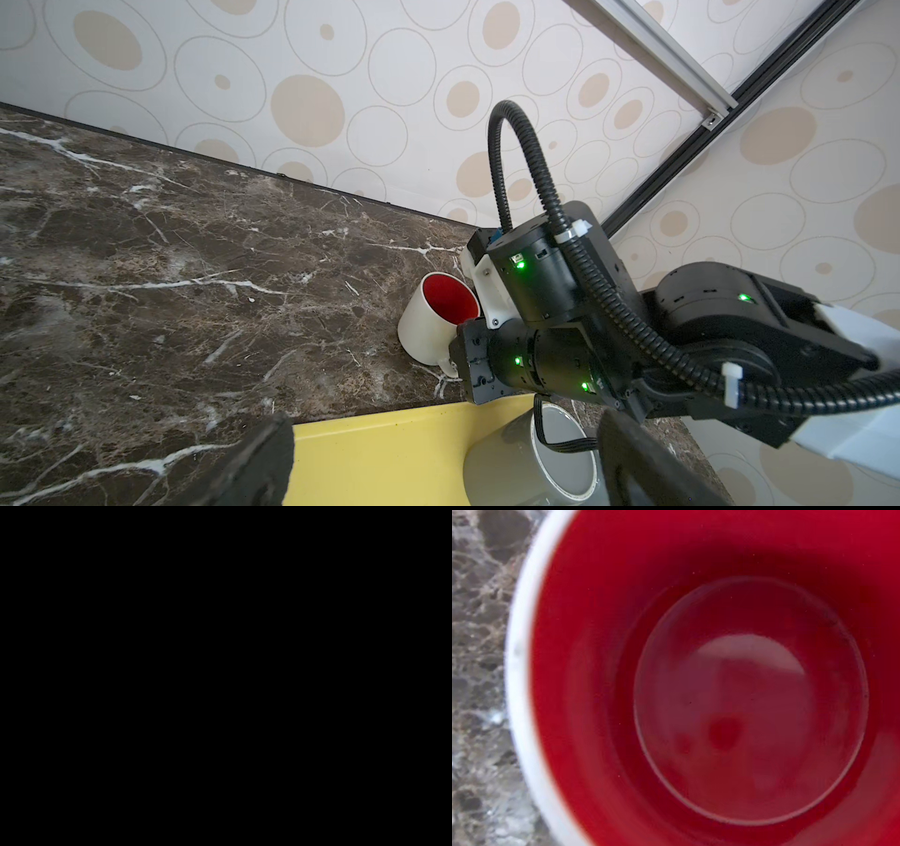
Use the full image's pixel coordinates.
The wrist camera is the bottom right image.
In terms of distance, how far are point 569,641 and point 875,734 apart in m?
0.083

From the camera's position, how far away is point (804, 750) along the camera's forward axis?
0.131 m

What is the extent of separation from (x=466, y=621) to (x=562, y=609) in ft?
0.312

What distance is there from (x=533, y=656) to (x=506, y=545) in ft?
0.340

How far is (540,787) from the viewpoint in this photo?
6.8 cm

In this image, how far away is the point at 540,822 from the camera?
0.159 m

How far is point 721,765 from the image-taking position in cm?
13.5

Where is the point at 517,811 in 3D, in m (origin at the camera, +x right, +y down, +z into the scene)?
(-0.047, 0.039, 0.160)

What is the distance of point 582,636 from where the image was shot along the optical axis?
0.092 m

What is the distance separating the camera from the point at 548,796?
6.7 cm

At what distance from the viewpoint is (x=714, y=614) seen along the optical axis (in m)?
0.136

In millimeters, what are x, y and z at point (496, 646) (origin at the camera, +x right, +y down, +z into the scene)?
(-54, -10, 163)

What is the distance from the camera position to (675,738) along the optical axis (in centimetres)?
13.6

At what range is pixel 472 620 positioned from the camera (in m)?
0.164

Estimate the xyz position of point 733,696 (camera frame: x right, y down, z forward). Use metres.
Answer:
(0.018, 0.005, 0.136)

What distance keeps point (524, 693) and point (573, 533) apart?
24 mm
